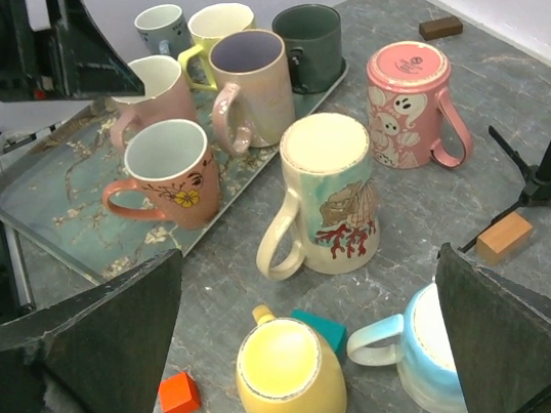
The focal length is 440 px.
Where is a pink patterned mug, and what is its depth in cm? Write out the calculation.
Location: (410, 104)
Opposite edges: (418, 42), (421, 165)
Size in pixels = √((421 − 418)² + (165 − 42)²) = 123 px
True size ≈ 13.3 cm
Depth = focal length × true size ÷ size in pixels = 440 × 13.3 ÷ 123 = 47.6 cm
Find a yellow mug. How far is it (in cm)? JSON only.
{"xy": [289, 370], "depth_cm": 28.7}
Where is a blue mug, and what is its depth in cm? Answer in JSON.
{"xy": [422, 357], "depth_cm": 30.0}
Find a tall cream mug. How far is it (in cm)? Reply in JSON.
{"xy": [329, 203], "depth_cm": 36.6}
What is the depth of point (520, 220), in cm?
42.9
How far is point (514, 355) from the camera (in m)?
0.09
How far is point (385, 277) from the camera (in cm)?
43.6
